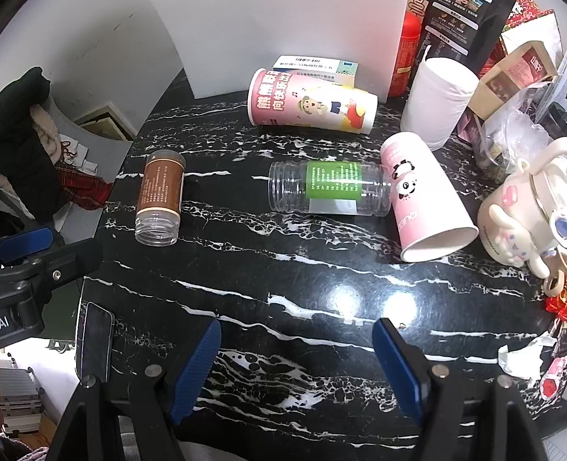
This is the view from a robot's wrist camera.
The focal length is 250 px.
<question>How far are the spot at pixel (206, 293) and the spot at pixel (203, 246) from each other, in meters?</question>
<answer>They're about 0.059 m apart.</answer>
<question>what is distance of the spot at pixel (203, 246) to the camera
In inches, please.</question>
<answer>Around 11.8 in.</answer>
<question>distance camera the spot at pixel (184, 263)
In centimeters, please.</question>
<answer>It's roughly 29.6 cm from the lens.</answer>
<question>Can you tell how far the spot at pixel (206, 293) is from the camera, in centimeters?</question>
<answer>27.8 cm from the camera.</answer>
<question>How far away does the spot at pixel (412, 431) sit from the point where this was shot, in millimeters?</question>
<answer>About 183 mm from the camera.</answer>
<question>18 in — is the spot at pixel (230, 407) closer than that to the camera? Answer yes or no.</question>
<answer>Yes.</answer>
